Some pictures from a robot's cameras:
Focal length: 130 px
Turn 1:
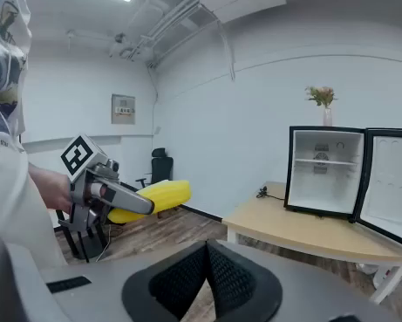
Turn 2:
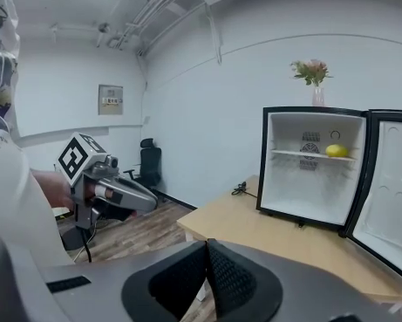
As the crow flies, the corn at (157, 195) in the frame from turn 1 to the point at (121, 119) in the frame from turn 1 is 258 cm.
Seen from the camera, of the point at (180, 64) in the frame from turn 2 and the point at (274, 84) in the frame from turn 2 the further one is the point at (180, 64) in the frame from turn 2.
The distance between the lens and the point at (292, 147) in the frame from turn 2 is 59 cm.
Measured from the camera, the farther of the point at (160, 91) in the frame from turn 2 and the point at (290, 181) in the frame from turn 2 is the point at (160, 91) in the frame from turn 2.
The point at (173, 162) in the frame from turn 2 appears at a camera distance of 215 cm.
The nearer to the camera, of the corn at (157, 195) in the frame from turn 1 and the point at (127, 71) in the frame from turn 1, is the corn at (157, 195) in the frame from turn 1.
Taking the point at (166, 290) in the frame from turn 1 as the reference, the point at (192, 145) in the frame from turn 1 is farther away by 204 cm.
